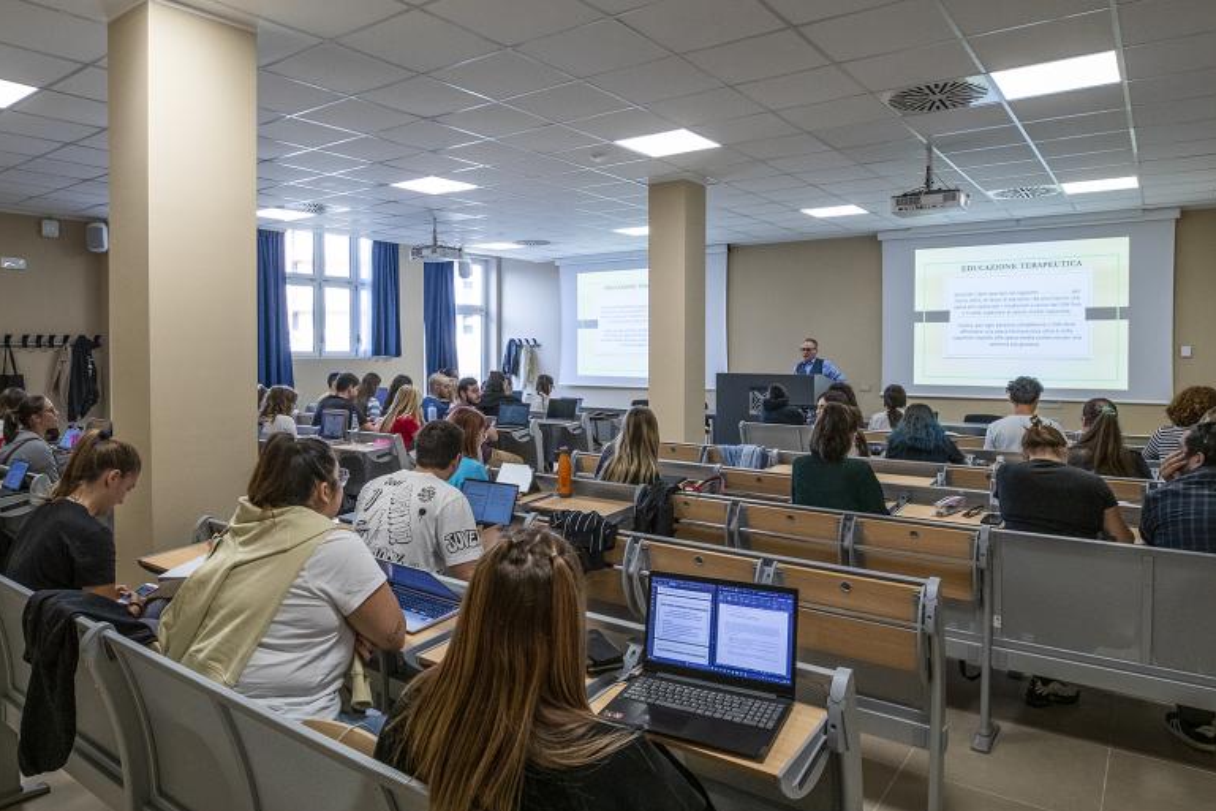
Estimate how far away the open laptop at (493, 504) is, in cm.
366.8
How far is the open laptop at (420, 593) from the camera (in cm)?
264.3
